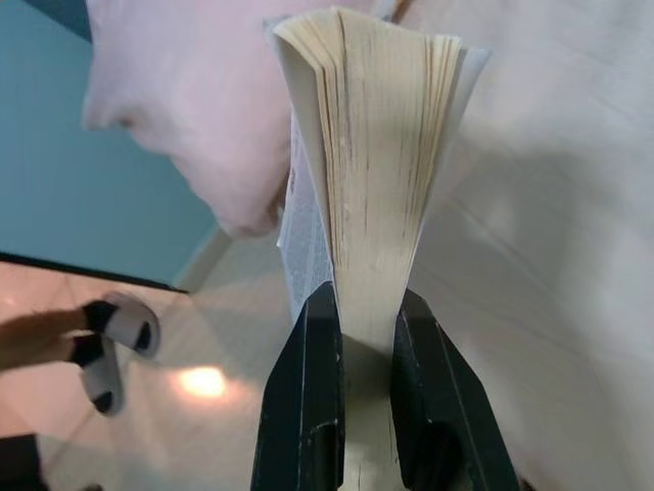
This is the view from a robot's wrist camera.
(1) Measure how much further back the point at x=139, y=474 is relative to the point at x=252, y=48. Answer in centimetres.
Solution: I'd say 71.0 cm.
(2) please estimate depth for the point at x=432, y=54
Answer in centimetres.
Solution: The point at x=432, y=54 sits about 6.8 cm away.
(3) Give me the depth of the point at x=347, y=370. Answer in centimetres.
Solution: Its depth is about 8.2 cm.
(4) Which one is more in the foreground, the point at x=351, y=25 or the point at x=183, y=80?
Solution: Pretty sure it's the point at x=351, y=25.
